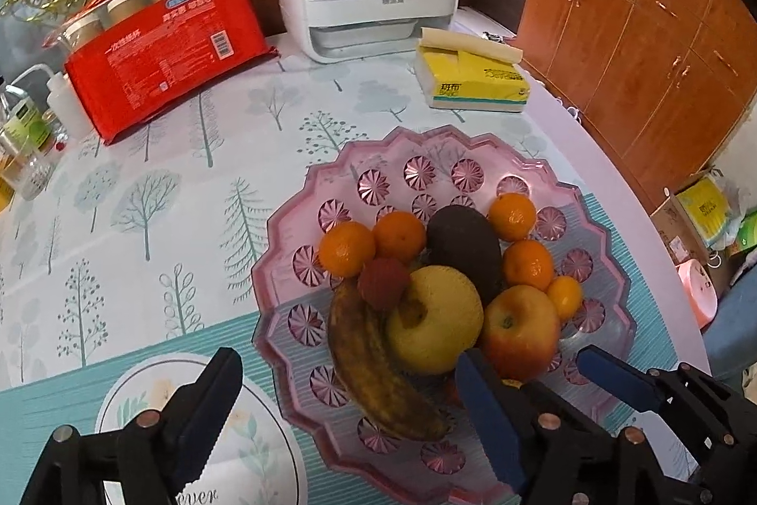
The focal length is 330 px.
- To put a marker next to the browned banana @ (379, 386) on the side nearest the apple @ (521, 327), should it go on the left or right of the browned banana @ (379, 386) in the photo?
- Right
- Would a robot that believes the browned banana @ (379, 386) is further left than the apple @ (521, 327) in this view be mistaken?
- No
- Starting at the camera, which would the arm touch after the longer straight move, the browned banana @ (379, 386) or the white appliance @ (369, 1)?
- The white appliance
